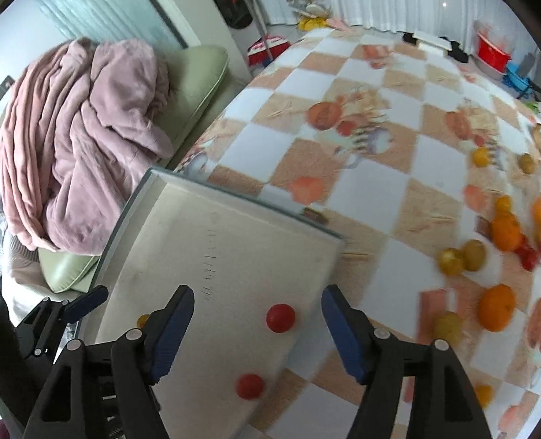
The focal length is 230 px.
Looking through the camera, point (407,225) is about 16.7 cm away.
Seen from the camera, of point (376,312) and point (245,249) the further one is point (245,249).
Judging by eye, point (147,161) is 43.8 cm from the camera.
